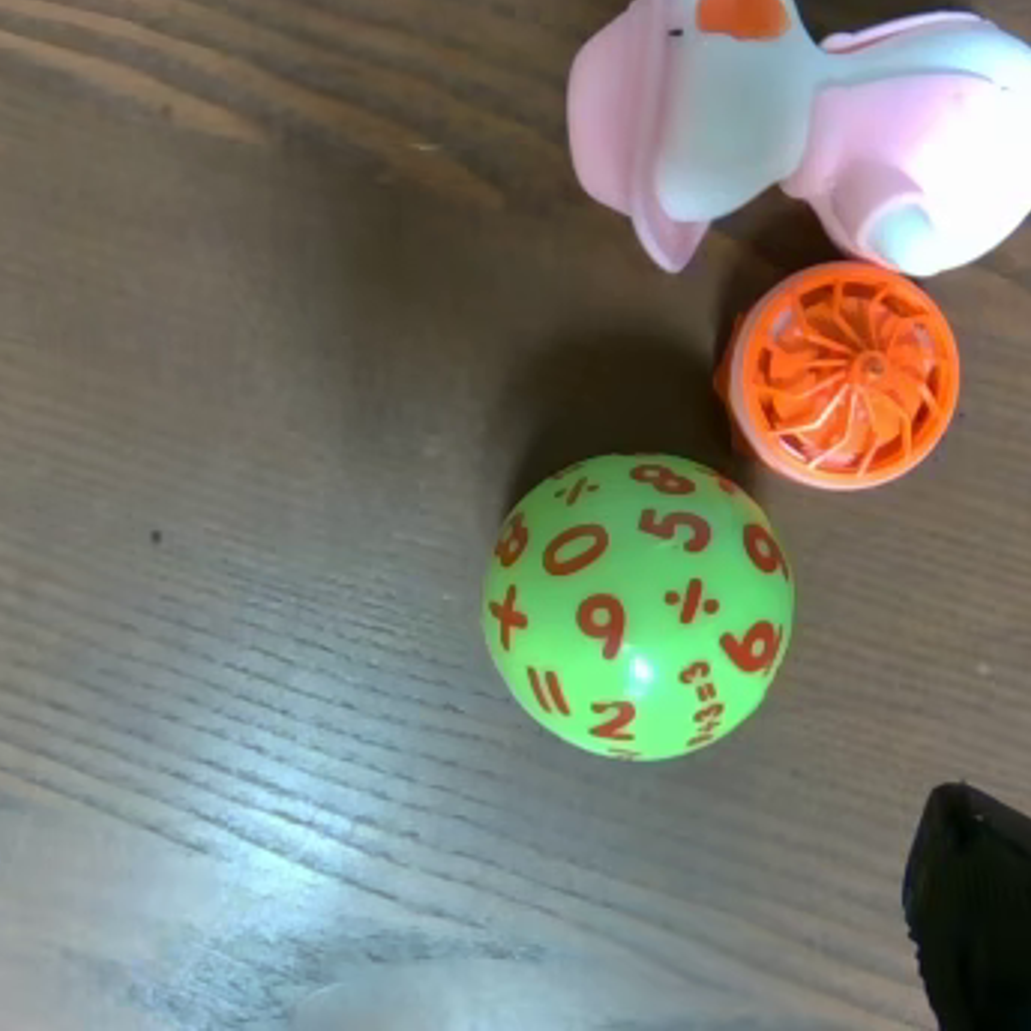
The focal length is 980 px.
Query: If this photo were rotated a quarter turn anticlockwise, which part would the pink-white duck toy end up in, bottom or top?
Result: Top.
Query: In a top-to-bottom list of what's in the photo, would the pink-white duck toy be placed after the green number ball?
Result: No.
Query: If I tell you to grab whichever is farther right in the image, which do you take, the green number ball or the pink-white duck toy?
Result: The pink-white duck toy.
